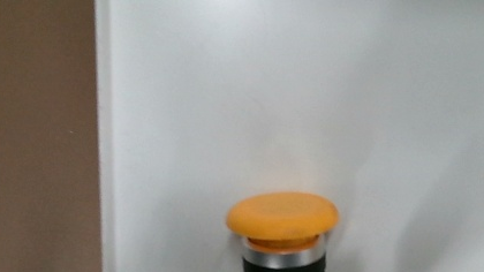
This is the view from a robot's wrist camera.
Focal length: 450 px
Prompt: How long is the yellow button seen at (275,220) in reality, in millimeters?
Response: From one end to the other, the yellow button seen at (275,220) is roughly 49 millimeters.

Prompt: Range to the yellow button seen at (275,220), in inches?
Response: The camera is separated from the yellow button seen at (275,220) by 7.7 inches.

